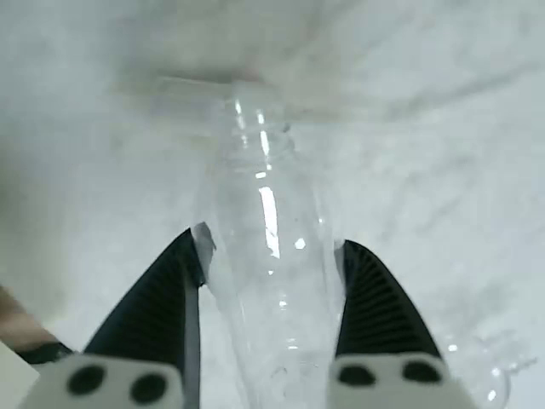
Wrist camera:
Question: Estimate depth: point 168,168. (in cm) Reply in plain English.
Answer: It's about 15.2 centimetres away.

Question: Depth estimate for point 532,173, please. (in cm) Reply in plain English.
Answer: About 16.8 centimetres.

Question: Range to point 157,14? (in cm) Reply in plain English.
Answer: It's roughly 12.9 centimetres from the lens.

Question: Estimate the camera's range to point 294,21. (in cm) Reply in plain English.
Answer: I'd estimate 13.4 centimetres.

